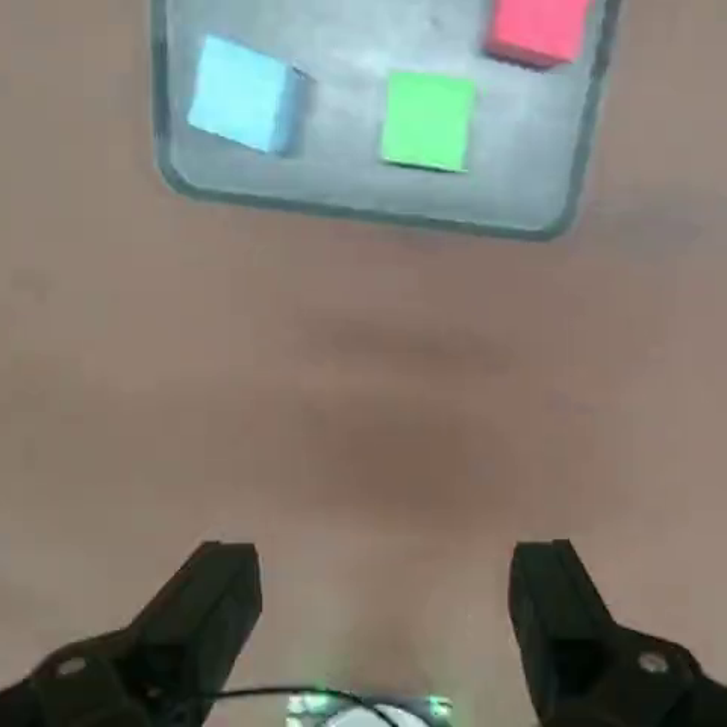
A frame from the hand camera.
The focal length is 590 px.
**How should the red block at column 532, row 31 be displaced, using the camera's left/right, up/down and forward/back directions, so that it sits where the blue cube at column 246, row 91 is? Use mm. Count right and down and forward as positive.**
[-202, 33, 18]

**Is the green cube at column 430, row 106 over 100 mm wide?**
No.

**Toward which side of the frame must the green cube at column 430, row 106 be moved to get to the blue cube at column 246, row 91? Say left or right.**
left

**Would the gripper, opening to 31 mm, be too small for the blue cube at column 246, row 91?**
Yes.

